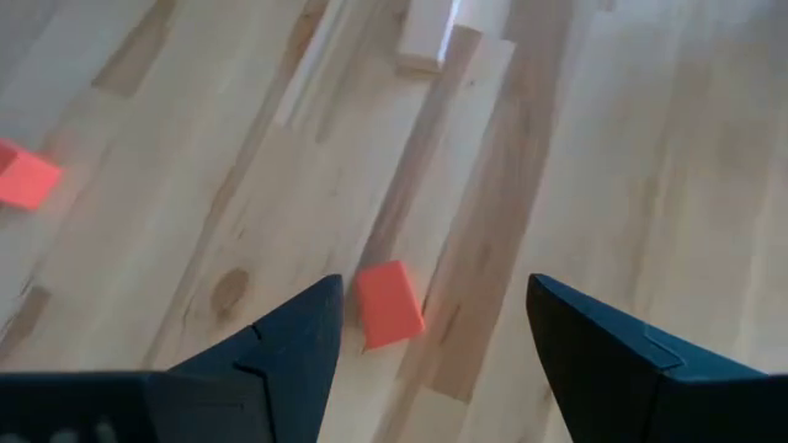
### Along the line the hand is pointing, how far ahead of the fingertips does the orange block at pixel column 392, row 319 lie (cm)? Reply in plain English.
It's 8.5 centimetres.

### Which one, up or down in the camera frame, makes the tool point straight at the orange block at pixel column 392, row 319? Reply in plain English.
Needs to go down.

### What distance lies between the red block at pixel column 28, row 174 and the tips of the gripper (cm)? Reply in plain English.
That's about 26.1 centimetres.

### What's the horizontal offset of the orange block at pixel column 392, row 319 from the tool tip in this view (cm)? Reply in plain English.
About 1.6 centimetres left.

